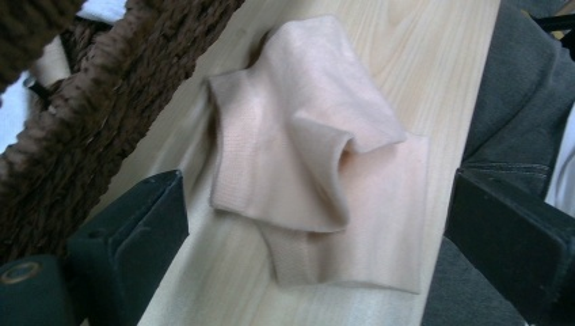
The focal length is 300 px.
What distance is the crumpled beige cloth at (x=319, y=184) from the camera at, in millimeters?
119 mm

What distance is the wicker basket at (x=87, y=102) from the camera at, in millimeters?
82 mm

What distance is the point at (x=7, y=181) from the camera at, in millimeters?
71 mm

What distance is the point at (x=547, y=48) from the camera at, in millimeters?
291 mm

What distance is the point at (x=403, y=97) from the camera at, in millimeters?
179 mm

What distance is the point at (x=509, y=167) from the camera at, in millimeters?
274 mm

